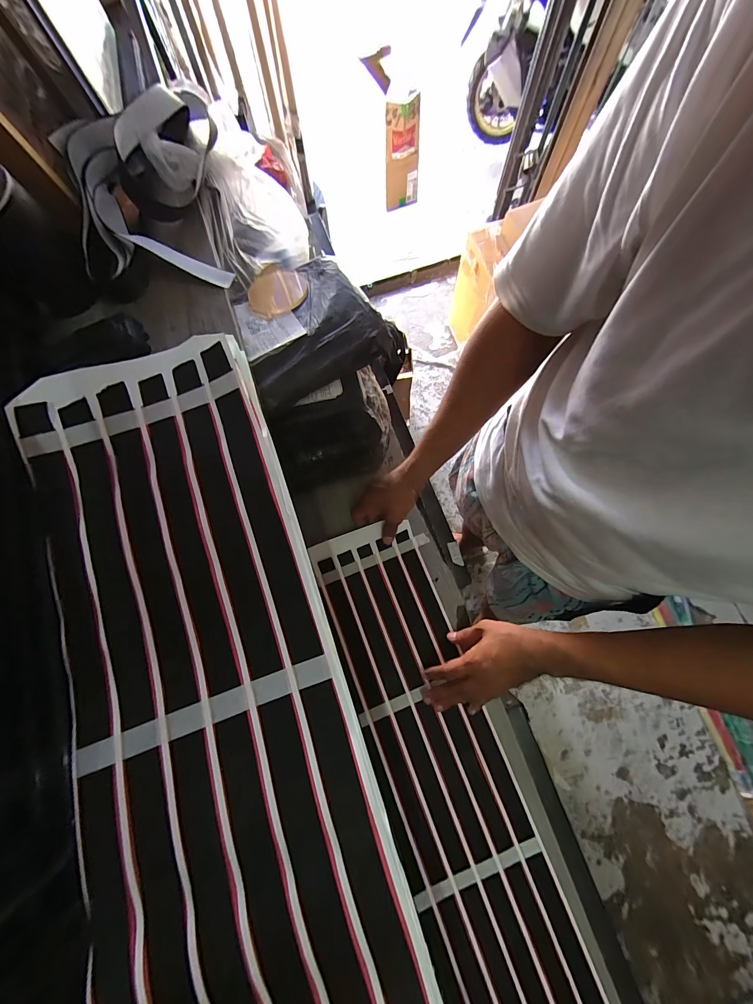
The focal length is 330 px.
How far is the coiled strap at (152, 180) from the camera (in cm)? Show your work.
Endpoints: (188, 89), (188, 273)
Actual span: about 20.6 cm
Span in the image = 273 - 89 = 184 px
Depth = focal length * actual span / span in the image = 330 * 20.6 / 184 = 36.9 cm
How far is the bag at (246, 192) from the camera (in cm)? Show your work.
Endpoints: (212, 101), (285, 268)
Actual span: about 25.6 cm
Span in the image = sqrt((285 - 212)^2 + (268 - 101)^2) = 182 px
Depth = focal length * actual span / span in the image = 330 * 25.6 / 182 = 46.4 cm
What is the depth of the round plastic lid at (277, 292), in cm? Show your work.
Endpoints: (247, 292), (307, 292)
Actual span: about 7.6 cm
Span in the image = 307 - 247 = 60 px
Depth = focal length * actual span / span in the image = 330 * 7.6 / 60 = 41.8 cm
